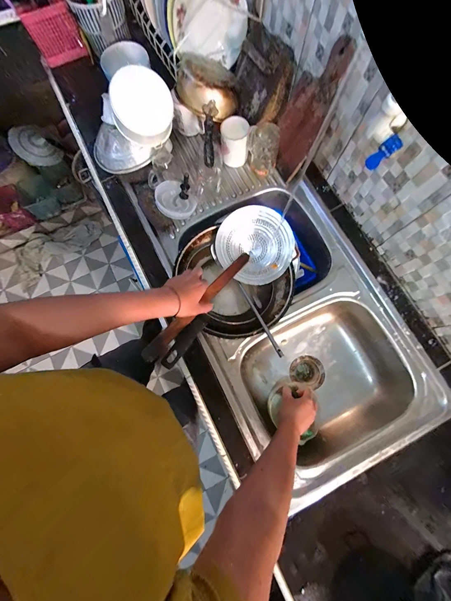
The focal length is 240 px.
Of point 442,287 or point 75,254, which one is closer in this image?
point 442,287

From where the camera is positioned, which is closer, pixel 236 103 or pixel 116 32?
pixel 236 103

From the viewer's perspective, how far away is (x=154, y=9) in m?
0.691

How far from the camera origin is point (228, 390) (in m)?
0.609

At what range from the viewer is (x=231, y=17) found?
0.663 m

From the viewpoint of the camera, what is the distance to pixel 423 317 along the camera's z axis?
2.062ft

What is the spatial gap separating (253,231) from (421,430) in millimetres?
646

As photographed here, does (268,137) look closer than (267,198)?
Yes

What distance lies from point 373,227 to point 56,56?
1223mm

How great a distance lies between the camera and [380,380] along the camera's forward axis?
0.729 metres

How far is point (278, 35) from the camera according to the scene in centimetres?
64.7

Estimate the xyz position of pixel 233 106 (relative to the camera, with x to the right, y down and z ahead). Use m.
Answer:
(0.023, -0.554, 0.688)

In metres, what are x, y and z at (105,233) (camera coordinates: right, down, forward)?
(-0.832, -0.467, 1.663)

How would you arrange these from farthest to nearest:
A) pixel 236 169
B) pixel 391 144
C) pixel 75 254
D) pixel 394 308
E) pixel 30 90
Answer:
1. pixel 75 254
2. pixel 30 90
3. pixel 236 169
4. pixel 394 308
5. pixel 391 144

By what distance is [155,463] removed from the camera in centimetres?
28.3

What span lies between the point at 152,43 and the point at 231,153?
1.468ft

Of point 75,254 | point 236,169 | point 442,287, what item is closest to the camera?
point 442,287

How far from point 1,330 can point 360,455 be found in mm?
734

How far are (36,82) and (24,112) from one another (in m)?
0.215

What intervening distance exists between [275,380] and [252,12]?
1.084 metres

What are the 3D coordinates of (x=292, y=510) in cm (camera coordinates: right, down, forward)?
(15.3, 47.6, 54.4)

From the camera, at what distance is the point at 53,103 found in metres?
1.186

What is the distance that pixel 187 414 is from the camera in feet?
2.435
